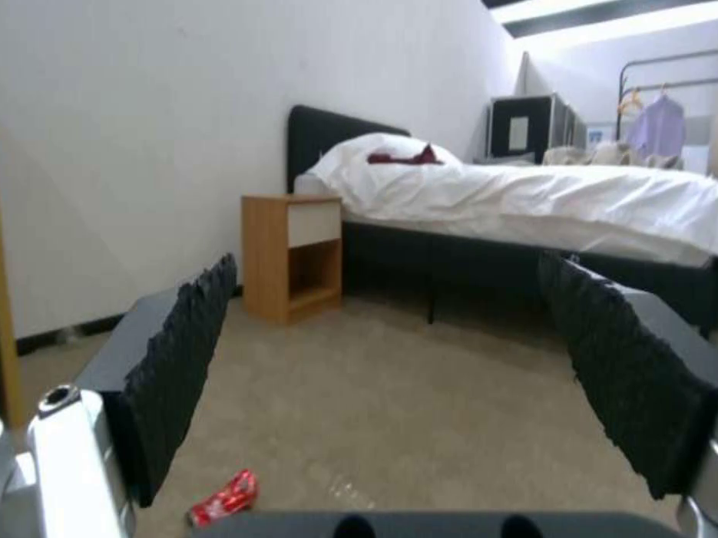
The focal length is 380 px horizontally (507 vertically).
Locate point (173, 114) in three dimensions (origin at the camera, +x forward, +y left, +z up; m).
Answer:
(1.796, 0.892, 0.554)

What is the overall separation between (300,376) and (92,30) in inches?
53.00

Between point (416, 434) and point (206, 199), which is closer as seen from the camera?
point (416, 434)

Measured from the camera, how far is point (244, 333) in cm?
167.2

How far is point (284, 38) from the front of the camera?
2269 millimetres

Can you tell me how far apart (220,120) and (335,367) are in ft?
4.04

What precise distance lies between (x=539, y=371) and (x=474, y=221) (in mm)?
539

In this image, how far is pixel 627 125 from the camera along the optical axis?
11.758ft

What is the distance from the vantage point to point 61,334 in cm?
150.9

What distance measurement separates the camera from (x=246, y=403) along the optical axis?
1.16 m

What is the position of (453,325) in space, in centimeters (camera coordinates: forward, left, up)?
(183.1, -45.8, -20.7)

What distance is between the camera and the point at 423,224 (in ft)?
5.94

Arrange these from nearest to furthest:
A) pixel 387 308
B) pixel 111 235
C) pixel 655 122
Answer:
pixel 111 235, pixel 387 308, pixel 655 122

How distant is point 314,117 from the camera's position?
8.131 ft

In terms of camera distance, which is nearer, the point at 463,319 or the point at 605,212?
the point at 605,212

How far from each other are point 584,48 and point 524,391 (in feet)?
18.69

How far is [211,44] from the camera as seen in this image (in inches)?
75.21

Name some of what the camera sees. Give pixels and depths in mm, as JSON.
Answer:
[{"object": "can", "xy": [224, 496], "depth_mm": 745}]
